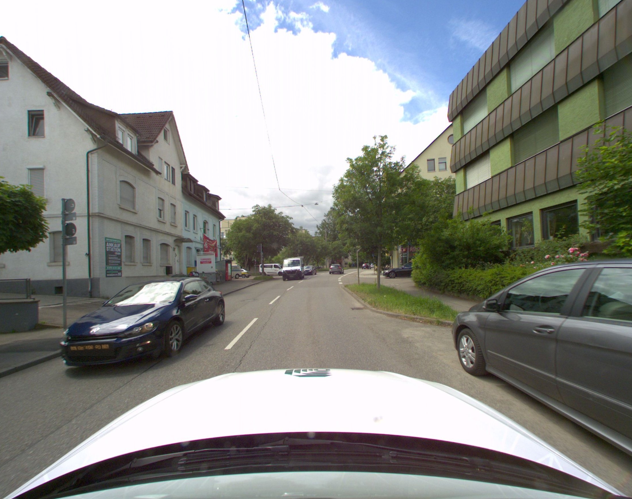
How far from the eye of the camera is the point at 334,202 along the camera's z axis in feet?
45.6

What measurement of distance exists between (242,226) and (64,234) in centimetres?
2650

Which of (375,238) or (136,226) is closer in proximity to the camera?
(375,238)

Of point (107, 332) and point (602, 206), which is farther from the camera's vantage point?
point (602, 206)

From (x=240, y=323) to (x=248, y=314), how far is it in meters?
1.55

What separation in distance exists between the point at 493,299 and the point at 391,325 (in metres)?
3.52

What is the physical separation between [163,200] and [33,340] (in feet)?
50.5

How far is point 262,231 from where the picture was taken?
33.9m

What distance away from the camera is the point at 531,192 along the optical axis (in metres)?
10.8

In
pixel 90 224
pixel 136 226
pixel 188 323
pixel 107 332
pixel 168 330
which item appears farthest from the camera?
pixel 136 226

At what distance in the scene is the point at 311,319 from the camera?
7.54 meters

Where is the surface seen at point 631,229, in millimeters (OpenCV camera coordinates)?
(5766, -351, 5385)

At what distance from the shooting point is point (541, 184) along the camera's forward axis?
1033 centimetres

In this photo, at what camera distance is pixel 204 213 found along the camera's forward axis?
27409mm

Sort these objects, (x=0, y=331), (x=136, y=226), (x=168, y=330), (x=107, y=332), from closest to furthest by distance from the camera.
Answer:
(x=107, y=332), (x=168, y=330), (x=0, y=331), (x=136, y=226)

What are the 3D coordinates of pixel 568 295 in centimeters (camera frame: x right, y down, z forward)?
(221, 41, 252)

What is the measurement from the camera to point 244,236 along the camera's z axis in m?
31.7

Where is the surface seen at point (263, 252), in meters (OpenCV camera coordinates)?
(-7.11, 0.37, 36.46)

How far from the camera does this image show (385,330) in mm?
6232

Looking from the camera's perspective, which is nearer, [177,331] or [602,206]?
[177,331]

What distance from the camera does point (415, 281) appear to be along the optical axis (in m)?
15.0

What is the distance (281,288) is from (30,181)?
528 inches

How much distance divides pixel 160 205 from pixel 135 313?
17064 mm
